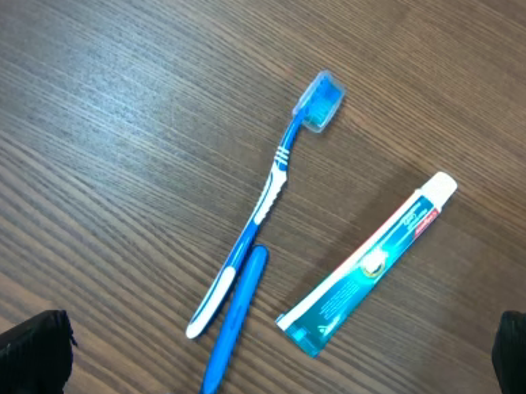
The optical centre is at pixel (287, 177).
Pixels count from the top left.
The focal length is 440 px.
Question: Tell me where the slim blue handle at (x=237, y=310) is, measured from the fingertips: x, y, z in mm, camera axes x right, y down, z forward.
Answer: (-27, 46, 168)

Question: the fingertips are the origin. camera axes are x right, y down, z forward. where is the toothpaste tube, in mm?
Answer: (16, 58, 178)

